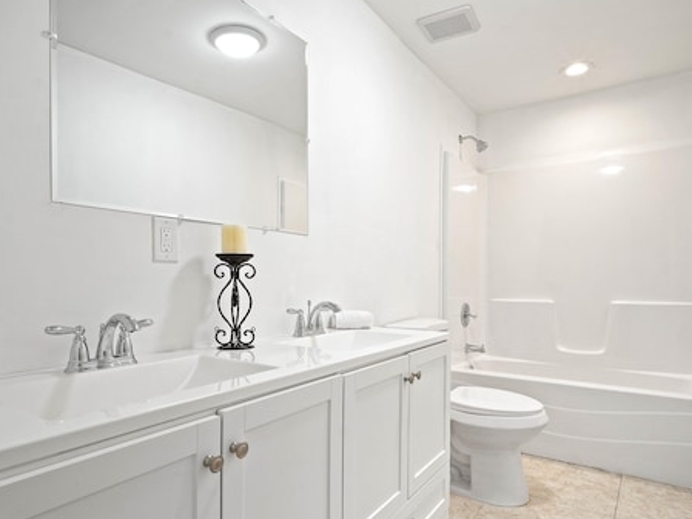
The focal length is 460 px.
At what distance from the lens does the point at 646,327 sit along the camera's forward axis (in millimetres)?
3121

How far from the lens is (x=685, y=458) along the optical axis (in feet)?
7.85

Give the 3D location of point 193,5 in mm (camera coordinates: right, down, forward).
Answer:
(-459, -759, 1417)

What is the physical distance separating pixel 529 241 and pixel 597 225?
46cm

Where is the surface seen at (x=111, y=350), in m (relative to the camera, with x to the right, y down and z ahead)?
(-0.55, 0.21, 1.06)

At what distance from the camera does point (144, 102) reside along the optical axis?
50.1 inches

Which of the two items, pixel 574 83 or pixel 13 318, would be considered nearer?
pixel 13 318

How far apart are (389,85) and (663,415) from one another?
2262mm

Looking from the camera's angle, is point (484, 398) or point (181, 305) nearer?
point (181, 305)

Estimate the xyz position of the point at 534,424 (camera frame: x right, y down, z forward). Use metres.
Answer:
(0.88, 0.77, 2.15)

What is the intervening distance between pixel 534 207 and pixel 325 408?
2.99m

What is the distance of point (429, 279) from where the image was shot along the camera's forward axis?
281 cm

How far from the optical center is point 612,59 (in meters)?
2.87

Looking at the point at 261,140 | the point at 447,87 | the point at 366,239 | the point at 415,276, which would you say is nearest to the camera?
the point at 261,140

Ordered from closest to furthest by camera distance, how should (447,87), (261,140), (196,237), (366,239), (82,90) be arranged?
(82,90), (196,237), (261,140), (366,239), (447,87)

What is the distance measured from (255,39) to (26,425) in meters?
1.41

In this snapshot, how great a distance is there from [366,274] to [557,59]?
1847 mm

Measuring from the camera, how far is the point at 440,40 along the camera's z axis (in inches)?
102

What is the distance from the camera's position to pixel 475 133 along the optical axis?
3702mm

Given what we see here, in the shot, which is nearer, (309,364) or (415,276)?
(309,364)

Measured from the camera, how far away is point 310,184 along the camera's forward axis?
182 centimetres

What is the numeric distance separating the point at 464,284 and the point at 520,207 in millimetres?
858

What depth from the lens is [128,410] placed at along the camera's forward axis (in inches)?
27.4
